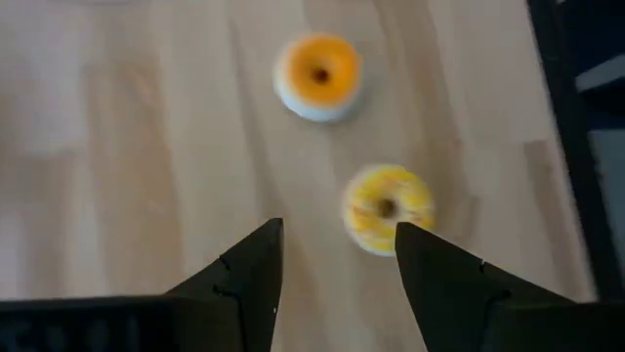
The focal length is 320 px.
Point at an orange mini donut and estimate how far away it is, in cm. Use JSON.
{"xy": [317, 74], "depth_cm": 17.4}
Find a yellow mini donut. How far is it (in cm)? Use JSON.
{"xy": [387, 199], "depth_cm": 17.1}
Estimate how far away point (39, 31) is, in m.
0.179
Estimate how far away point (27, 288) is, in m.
0.170
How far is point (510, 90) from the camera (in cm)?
19.5
